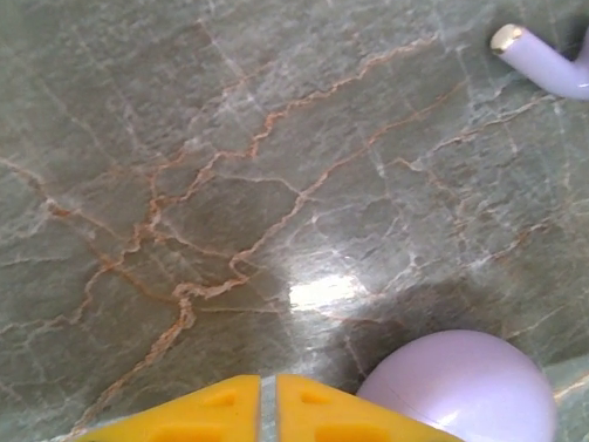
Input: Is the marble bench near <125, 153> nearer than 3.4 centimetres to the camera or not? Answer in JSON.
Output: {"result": false}
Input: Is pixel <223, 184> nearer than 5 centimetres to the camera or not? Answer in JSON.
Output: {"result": false}
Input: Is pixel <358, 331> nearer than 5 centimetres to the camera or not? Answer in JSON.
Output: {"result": false}
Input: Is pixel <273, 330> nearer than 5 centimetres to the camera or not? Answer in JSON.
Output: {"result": false}
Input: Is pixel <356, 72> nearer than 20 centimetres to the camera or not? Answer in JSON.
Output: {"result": true}
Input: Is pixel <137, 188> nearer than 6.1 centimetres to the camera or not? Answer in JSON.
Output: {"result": false}
